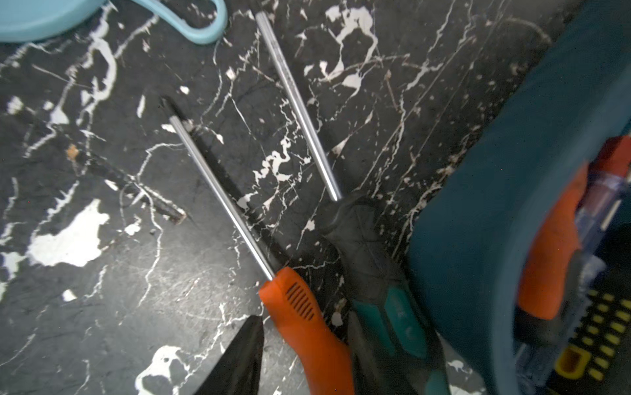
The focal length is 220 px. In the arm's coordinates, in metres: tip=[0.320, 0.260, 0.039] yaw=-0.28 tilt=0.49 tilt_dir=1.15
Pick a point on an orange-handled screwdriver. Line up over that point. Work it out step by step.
Orange-handled screwdriver: at (288, 298)
Going straight down, the gripper lands at: (307, 323)
Error right in the image ≈ -0.009 m
Error up in the image ≈ 0.010 m
Image right, in the arm's axes = (cos(yaw), sin(yaw)) = (cos(-0.28), sin(-0.28)) = (0.961, -0.276)
Image up, in the arm's axes = (-sin(yaw), cos(yaw)) = (0.276, 0.961)
Move = error right × image right + error up × image up = -0.009 × (0.961, -0.276) + 0.010 × (0.276, 0.961) = (-0.006, 0.012) m
New position = tip + move = (0.320, 0.260) + (-0.006, 0.012) = (0.314, 0.272) m
Distance to move = √((-0.006)² + 0.012²) = 0.013 m
Lined up before moving (within 0.02 m)? 0.013 < 0.02, so yes
